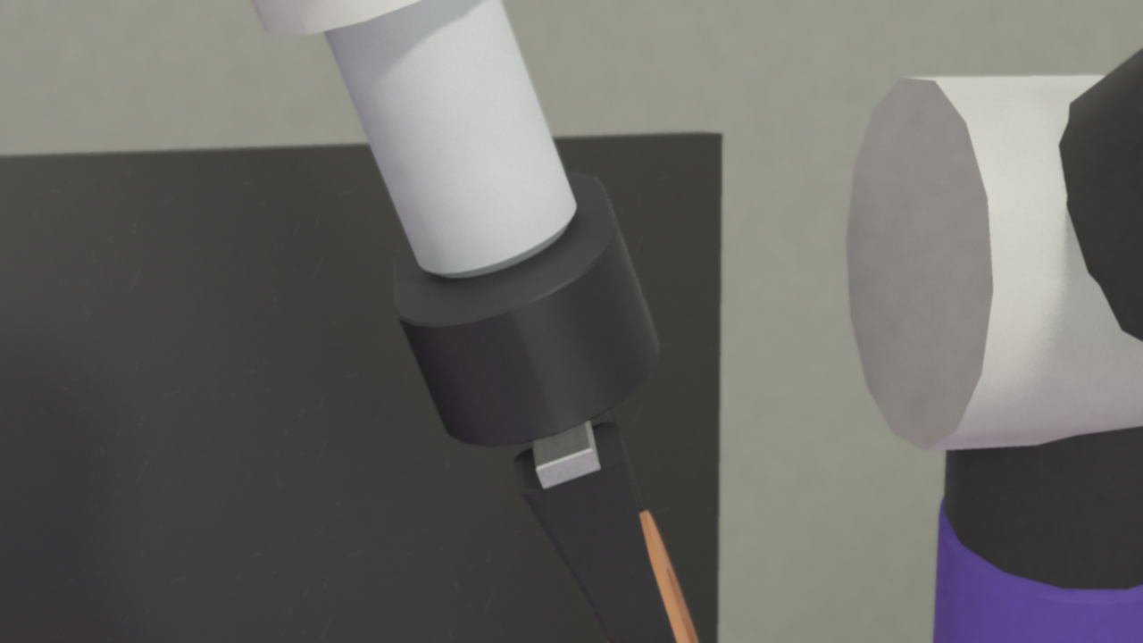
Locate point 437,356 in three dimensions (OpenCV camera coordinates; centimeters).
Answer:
(-3.2, 0.8, 45.9)

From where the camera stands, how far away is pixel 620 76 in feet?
10.725

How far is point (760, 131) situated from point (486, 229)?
294.9 centimetres

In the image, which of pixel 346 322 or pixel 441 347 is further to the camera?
pixel 346 322

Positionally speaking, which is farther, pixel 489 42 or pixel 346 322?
pixel 346 322

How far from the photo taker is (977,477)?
1.497 feet

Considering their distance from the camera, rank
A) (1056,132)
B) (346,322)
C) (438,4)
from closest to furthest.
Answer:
1. (1056,132)
2. (438,4)
3. (346,322)

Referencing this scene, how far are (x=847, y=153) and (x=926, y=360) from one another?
10.019 feet

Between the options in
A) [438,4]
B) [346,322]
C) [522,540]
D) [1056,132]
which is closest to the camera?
[1056,132]

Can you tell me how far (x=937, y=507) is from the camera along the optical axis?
3.609 meters

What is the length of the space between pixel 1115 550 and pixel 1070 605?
0.69 inches

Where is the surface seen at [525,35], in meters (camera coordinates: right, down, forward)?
(-0.075, -0.468, 3.200)

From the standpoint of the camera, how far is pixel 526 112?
462mm

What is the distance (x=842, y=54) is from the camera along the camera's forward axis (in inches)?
134.26

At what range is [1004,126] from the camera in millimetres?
406

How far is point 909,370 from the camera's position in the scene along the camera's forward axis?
0.439m

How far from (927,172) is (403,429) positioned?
529 mm

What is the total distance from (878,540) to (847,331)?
397mm

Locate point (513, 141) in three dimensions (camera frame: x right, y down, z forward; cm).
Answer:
(-1.4, -4.2, 45.9)

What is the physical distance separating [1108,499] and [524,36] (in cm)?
281.4

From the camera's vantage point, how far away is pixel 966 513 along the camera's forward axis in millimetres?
464

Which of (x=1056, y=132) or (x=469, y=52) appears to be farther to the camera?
(x=469, y=52)

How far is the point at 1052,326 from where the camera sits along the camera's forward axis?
1.316 ft
